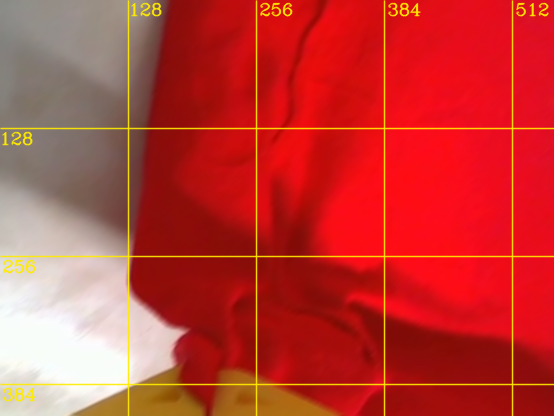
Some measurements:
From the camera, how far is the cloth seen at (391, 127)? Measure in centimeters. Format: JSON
{"value_cm": 17.9}
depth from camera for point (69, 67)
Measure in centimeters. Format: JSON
{"value_cm": 11.4}
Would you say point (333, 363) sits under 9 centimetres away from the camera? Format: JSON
{"value": false}
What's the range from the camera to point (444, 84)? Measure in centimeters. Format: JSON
{"value_cm": 18.7}
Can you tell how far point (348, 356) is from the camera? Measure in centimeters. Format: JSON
{"value_cm": 18.4}
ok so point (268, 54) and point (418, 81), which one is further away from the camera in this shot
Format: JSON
{"value": "point (418, 81)"}
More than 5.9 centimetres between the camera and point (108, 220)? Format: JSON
{"value": true}
